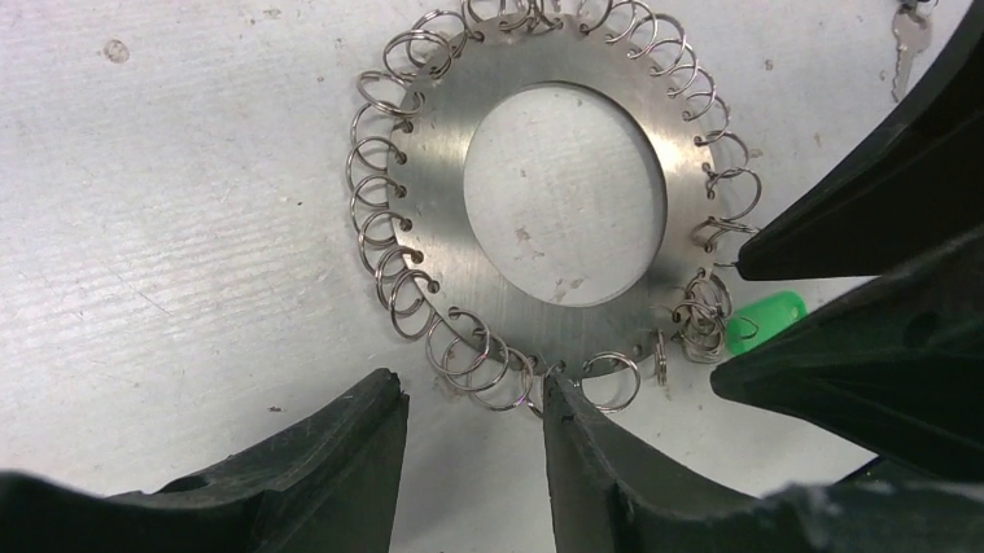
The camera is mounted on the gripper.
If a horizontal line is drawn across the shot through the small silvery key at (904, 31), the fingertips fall below it.
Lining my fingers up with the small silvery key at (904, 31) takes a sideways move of 221 millimetres right.
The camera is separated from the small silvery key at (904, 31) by 292 millimetres.
